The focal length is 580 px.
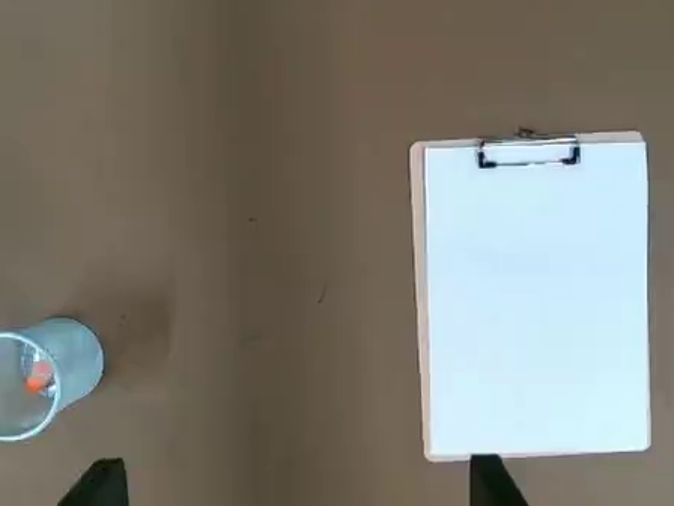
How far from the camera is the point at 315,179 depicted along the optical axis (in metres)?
0.561

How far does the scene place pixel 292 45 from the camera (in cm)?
55.7

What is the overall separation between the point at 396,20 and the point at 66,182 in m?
0.354

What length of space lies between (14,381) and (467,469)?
43.5cm

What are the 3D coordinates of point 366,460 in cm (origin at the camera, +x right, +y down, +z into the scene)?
(2.9, 20.4, 57.1)

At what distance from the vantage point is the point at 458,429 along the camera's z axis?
56.9 centimetres

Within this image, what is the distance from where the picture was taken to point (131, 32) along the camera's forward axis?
556mm

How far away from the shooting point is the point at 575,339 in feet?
1.855

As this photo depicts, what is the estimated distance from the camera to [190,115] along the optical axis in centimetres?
55.9

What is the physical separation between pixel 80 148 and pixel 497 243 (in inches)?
16.24

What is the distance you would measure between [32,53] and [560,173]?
0.521 metres

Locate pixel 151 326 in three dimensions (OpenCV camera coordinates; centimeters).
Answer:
(-18.1, 7.1, 56.6)

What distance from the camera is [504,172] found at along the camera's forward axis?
559 mm

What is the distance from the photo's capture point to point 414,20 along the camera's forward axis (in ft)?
1.823

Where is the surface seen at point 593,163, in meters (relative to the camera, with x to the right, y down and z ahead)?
(0.246, -0.086, 0.558)

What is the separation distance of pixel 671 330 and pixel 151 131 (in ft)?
1.775

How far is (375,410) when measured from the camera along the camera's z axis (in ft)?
1.868

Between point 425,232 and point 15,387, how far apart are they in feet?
1.328
